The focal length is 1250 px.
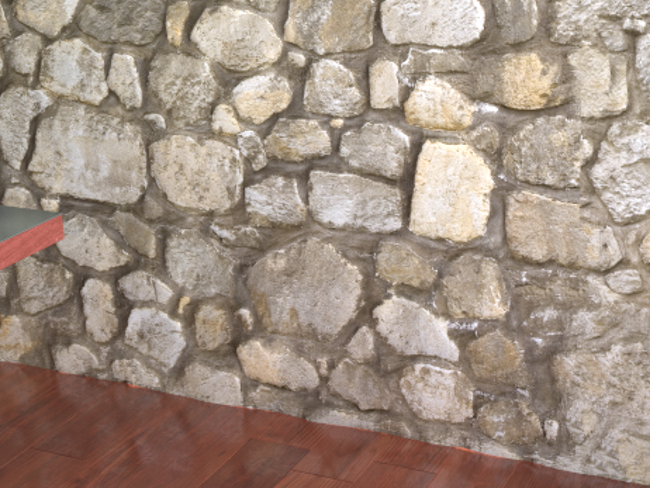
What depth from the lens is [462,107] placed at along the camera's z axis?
2431 millimetres

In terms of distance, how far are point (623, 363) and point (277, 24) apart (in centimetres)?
98

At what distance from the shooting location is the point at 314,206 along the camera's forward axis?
2.66 meters

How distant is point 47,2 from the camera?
2803mm

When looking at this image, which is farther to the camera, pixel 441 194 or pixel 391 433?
pixel 391 433

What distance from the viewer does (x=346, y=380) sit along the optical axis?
2.76 metres

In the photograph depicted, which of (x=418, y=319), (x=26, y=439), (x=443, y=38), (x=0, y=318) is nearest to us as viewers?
(x=443, y=38)

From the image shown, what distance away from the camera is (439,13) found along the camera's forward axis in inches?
94.1

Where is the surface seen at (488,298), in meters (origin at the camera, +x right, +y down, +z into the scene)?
(0.33, 0.11, 2.54)

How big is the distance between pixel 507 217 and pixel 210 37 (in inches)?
29.0

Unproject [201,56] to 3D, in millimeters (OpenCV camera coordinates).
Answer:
(-264, -402, 2662)

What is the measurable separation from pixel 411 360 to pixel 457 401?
5.1 inches

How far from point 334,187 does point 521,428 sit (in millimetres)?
630

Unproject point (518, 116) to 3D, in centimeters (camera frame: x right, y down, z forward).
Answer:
(38, -25, 239)

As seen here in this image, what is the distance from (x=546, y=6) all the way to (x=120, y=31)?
38.4 inches

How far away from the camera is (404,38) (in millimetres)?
2445

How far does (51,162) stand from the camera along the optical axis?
2.95 metres

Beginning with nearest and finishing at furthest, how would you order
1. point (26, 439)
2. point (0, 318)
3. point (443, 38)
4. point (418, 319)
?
point (443, 38) → point (418, 319) → point (26, 439) → point (0, 318)

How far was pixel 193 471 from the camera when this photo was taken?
2.64m

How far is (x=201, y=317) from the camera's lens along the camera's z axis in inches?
113

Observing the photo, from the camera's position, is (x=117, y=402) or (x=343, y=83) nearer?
(x=343, y=83)

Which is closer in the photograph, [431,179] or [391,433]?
[431,179]

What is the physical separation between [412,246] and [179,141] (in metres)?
0.58
